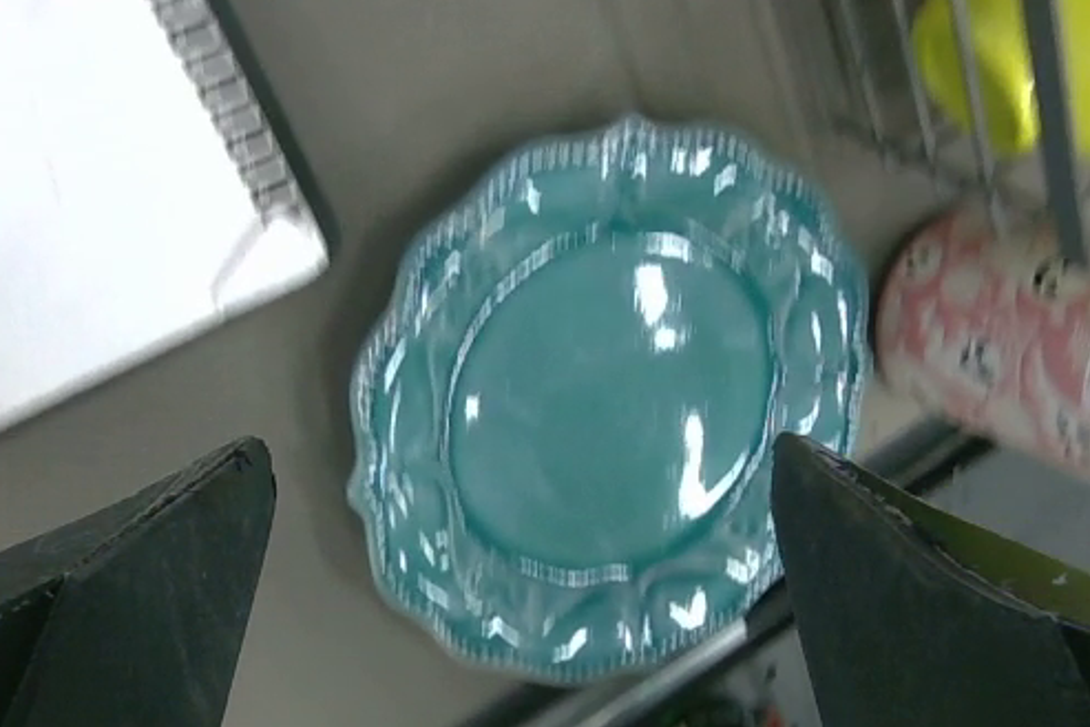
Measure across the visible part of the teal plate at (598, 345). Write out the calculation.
Physical size ~ 20.2 cm
Edges: (459, 655), (744, 139)
Size in pixels = sqrt((744 - 459)**2 + (655 - 139)**2) = 589 px
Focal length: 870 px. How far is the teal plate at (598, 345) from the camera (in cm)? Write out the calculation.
Distance from the camera = focal length * physical size / size in pixels = 870 * 20.2 / 589 = 29.8 cm
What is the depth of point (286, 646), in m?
0.304
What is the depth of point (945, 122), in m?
0.343
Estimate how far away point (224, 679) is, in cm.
12.7
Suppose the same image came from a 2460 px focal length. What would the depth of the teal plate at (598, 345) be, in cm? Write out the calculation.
Distance from the camera = focal length * physical size / size in pixels = 2460 * 20.2 / 589 = 84.4 cm
